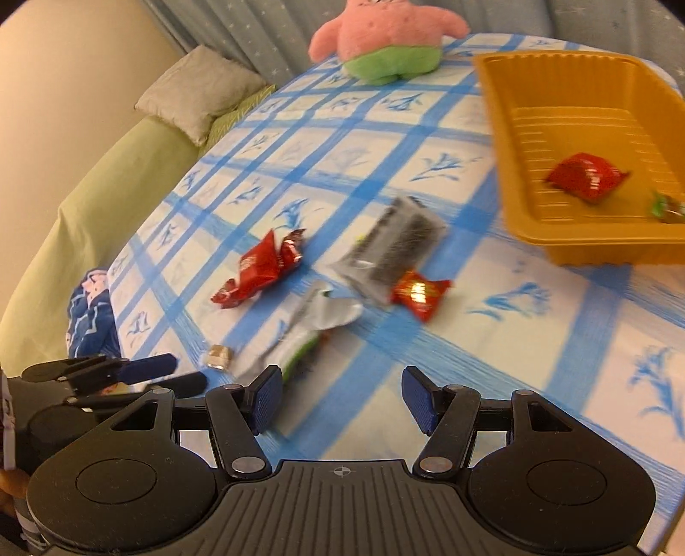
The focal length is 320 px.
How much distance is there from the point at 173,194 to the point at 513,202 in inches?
23.96

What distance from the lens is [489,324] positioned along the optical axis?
18.7cm

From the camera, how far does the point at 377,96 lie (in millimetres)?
417

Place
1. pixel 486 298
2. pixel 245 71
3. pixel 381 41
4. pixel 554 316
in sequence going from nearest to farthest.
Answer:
pixel 554 316, pixel 486 298, pixel 381 41, pixel 245 71

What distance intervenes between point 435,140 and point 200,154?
114.8cm

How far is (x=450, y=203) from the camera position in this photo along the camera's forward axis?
0.25 m

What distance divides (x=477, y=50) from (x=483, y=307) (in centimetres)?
52.6

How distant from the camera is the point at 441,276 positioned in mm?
221

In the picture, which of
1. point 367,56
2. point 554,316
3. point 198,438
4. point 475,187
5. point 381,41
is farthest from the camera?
point 367,56

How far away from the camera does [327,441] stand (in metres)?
0.19

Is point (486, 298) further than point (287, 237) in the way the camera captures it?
No

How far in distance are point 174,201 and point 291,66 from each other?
2.951 ft

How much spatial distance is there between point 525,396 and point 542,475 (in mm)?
37

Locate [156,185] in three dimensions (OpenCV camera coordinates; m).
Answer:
(-0.789, -0.473, 1.147)

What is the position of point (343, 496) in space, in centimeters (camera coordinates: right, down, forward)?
(0.0, 3.6, 4.9)

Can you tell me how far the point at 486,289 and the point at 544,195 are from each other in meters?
0.10

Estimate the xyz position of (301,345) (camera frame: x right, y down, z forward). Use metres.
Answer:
(-0.027, 0.033, 0.213)

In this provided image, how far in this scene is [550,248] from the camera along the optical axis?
6.61 inches

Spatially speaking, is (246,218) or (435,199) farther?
(246,218)

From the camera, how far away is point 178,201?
519 mm

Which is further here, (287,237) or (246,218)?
(246,218)

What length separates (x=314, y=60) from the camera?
1.371ft

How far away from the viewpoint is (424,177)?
28.5 centimetres
